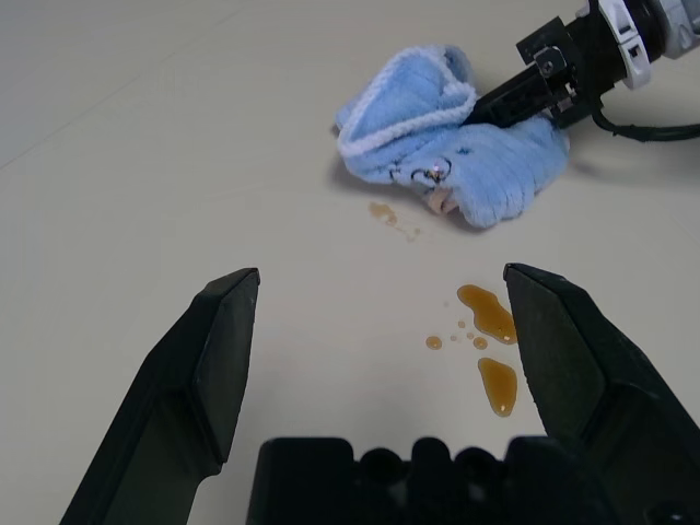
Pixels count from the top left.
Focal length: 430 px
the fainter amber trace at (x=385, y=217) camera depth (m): 0.32
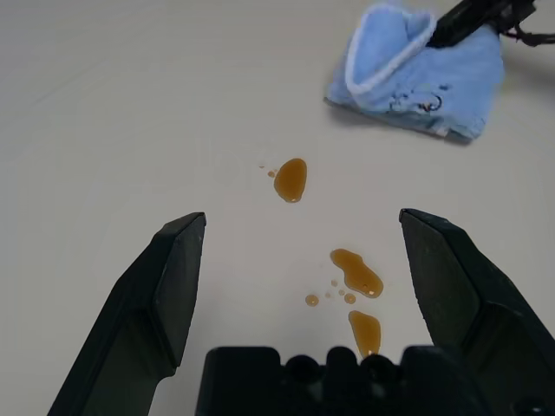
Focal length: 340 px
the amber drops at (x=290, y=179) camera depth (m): 0.33
